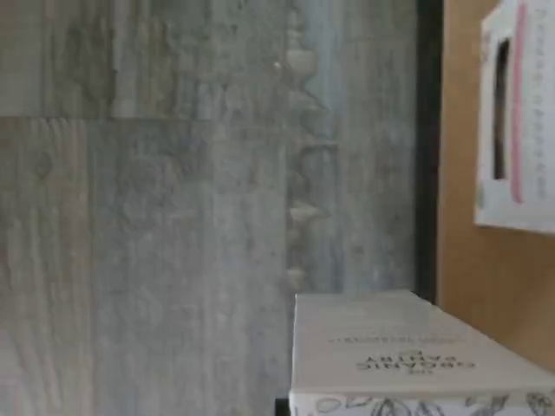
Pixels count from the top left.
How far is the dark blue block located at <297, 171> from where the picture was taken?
dark blue block not found
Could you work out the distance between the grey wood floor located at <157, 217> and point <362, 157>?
157 mm
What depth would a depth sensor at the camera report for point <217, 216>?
383 mm
